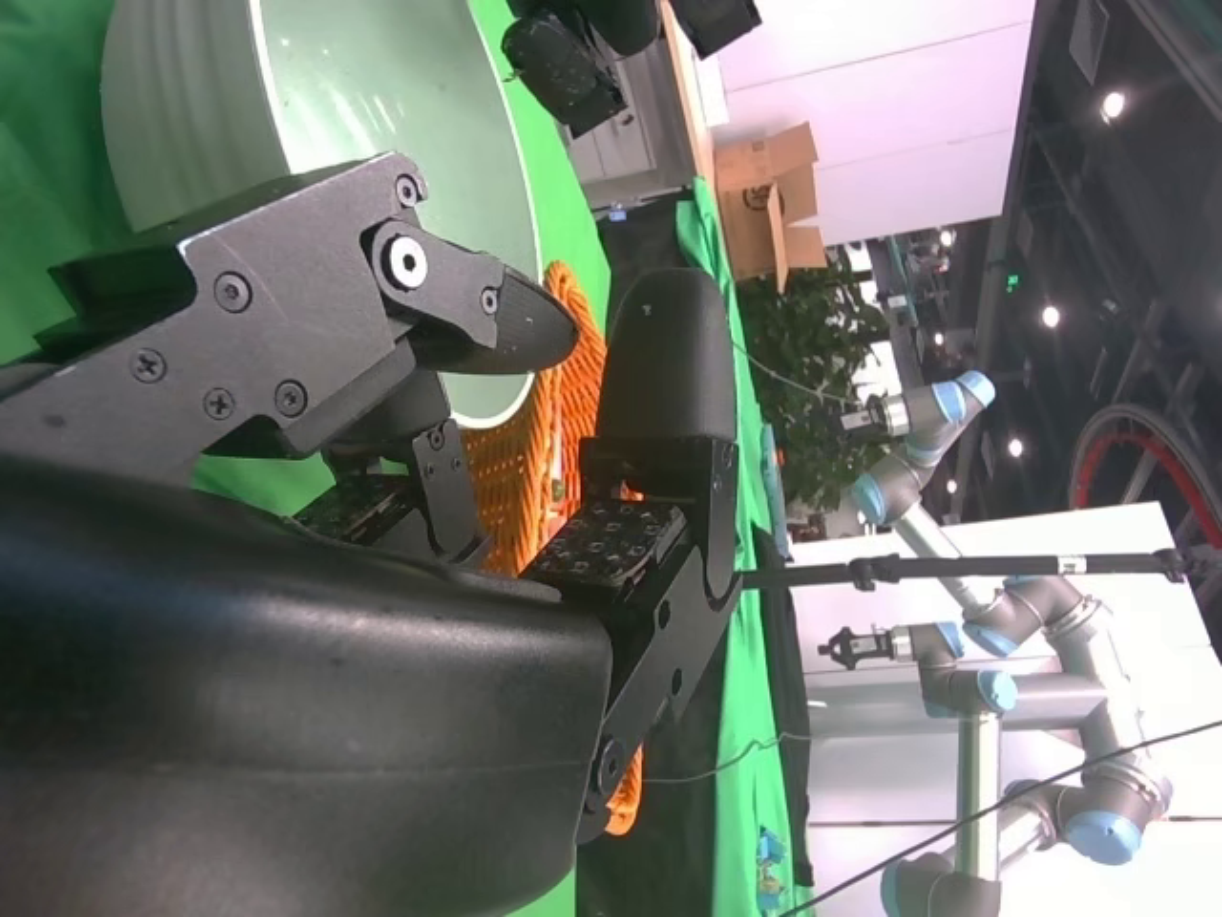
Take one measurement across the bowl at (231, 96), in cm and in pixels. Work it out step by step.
Physical size: about 15.1 cm
Edges: (107, 139), (516, 139)
Apparent size = 516 - 107 = 409 px
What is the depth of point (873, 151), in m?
2.47
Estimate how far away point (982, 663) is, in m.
1.65
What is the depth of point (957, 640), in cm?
144.5
